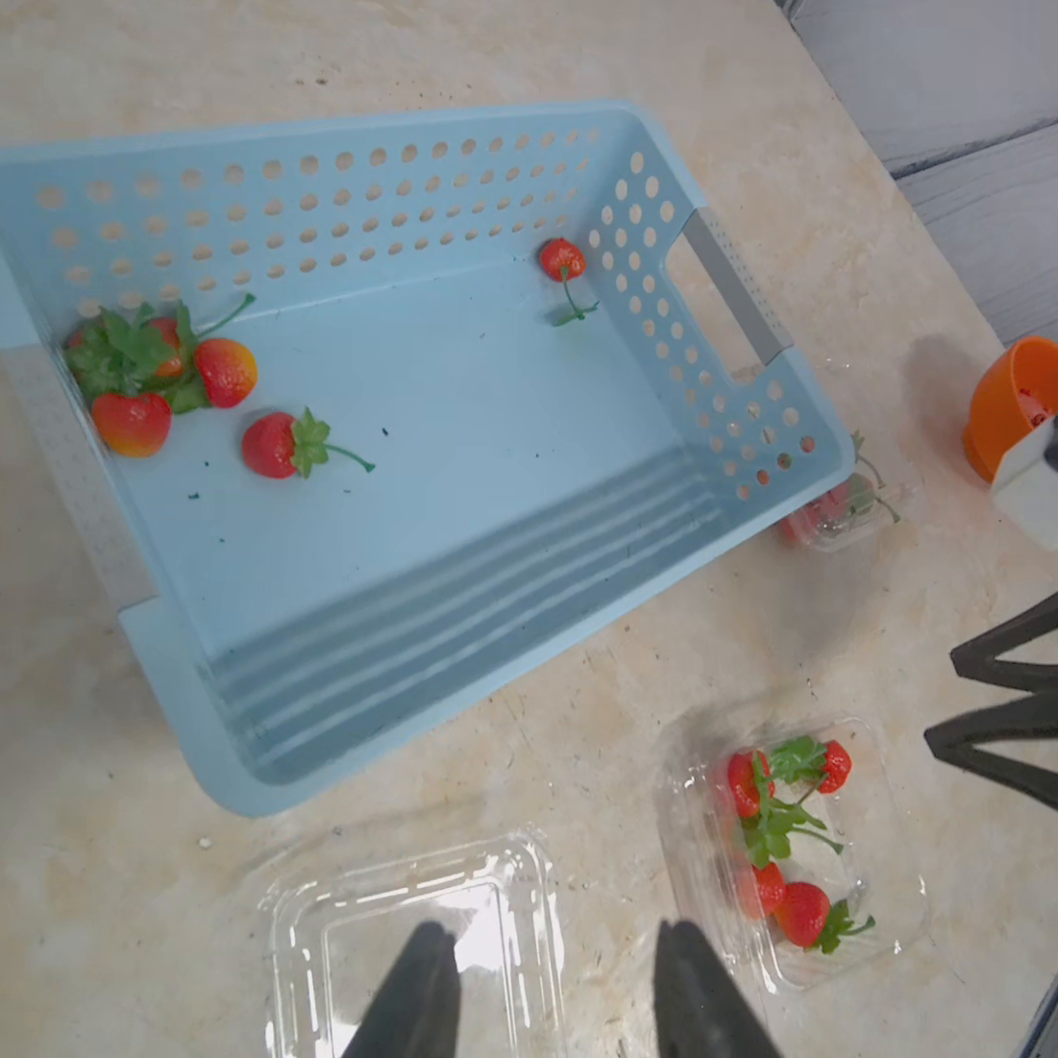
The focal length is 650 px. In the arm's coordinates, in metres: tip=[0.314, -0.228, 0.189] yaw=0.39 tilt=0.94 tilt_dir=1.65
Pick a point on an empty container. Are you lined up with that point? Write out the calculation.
Empty container: at (487, 986)
Going straight down, the gripper lands at: (359, 888)
Offset right in the picture ≈ 0.051 m
Offset up in the picture ≈ -0.033 m
Picture right, in the arm's axes = (cos(yaw), sin(yaw)) = (cos(0.39), sin(0.39)) = (0.925, 0.380)
Picture up, in the arm's axes = (-sin(yaw), cos(yaw)) = (-0.380, 0.925)
Move = offset right · picture right + offset up · picture up = 0.051 · (0.925, 0.380) + (-0.033) · (-0.380, 0.925) = (0.060, -0.011) m
New position = tip + move = (0.314, -0.228) + (0.060, -0.011) = (0.374, -0.239) m
Length of the move = √(0.060² + (-0.011)²) = 0.061 m
Lined up (within 0.02 m)? 0.061 ≥ 0.02, so no
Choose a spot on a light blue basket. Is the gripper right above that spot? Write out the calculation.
Light blue basket: at (393, 135)
Going straight down, the gripper lands at: (359, 888)
Offset right in the picture ≈ -0.024 m (as if seen from straight overhead; perspective puts the point's pixel right of the landing spot)
Offset up in the picture ≈ 0.259 m
Picture right, in the arm's axes = (cos(yaw), sin(yaw)) = (cos(0.39), sin(0.39)) = (0.925, 0.380)
Picture up, in the arm's axes = (-sin(yaw), cos(yaw)) = (-0.380, 0.925)
Move = offset right · picture right + offset up · picture up = -0.024 · (0.925, 0.380) + 0.259 · (-0.380, 0.925) = (-0.121, 0.230) m
New position = tip + move = (0.314, -0.228) + (-0.121, 0.230) = (0.193, 0.002) m
Length of the move = √((-0.121)² + 0.230²) = 0.260 m
Lined up (within 0.02 m)? 0.260 ≥ 0.02, so no
